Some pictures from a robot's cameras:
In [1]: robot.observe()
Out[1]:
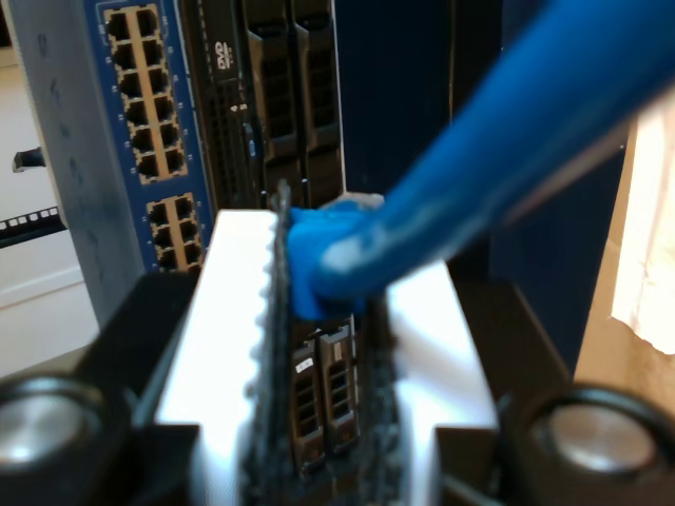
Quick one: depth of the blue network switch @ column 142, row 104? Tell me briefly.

30.2 centimetres or so.

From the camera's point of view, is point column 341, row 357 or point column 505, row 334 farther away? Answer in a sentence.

That's point column 341, row 357.

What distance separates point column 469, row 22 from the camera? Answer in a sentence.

The camera is 38.9 centimetres from point column 469, row 22.

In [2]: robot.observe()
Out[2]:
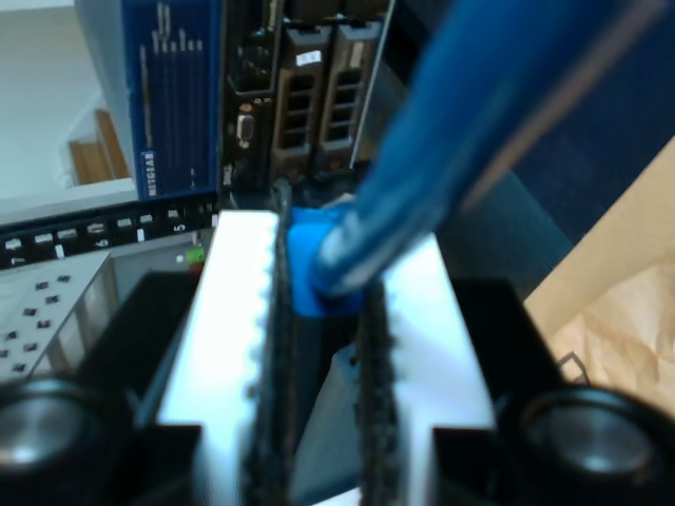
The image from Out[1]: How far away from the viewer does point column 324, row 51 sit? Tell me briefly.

Somewhere near 33.5 centimetres.

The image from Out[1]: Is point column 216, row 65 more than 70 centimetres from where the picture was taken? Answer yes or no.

no

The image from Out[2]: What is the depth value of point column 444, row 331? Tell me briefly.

Close to 8.3 centimetres.

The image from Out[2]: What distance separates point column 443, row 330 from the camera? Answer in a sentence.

The camera is 8.3 centimetres from point column 443, row 330.

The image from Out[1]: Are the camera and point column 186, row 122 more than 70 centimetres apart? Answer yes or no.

no

